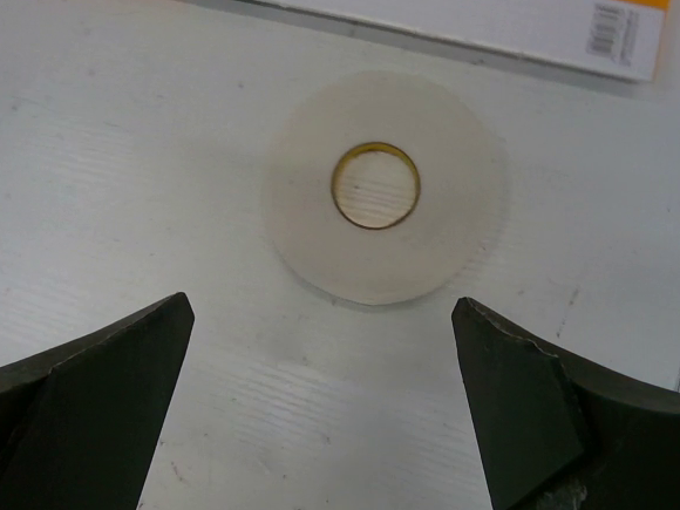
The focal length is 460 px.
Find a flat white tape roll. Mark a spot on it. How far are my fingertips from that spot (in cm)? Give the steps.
Where the fingertips would meet: at (320, 308), depth ≈ 14.9 cm
Flat white tape roll: at (381, 187), depth ≈ 22.2 cm
Ahead = object depth − fingertip depth = 22.2 − 14.9 = 7.3 cm
Right of the fingertips ≈ 2.6 cm
Down from the fingertips ≈ -5.0 cm
Straight-line distance = √(ahead² + right² + down²) = √(7.3² + 2.6² + (-5.0)²) = 9.2 cm
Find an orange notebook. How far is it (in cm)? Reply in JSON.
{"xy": [435, 2], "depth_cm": 21.2}
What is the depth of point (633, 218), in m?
0.211
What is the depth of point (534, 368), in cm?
9.0
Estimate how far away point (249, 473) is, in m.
0.225
